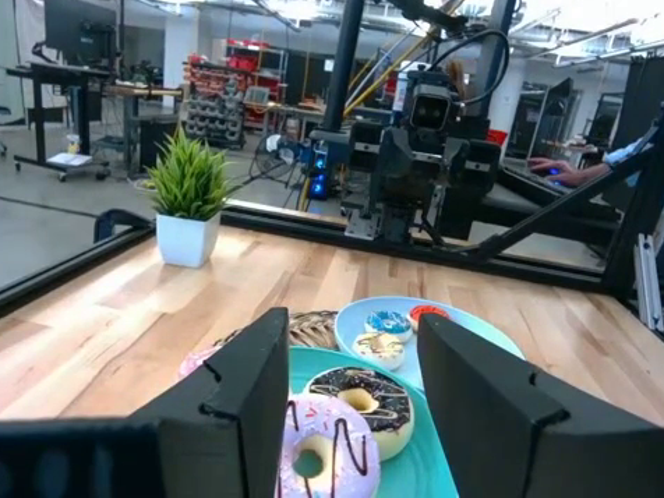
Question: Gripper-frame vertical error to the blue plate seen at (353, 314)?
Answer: Down: 5.3 inches

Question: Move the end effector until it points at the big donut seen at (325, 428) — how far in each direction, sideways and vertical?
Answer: Left: 0.3 inches, then down: 4.4 inches

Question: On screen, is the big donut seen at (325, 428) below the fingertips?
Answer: Yes

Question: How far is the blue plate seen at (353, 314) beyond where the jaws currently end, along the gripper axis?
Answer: About 10.3 inches

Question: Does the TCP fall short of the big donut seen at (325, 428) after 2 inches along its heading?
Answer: Yes

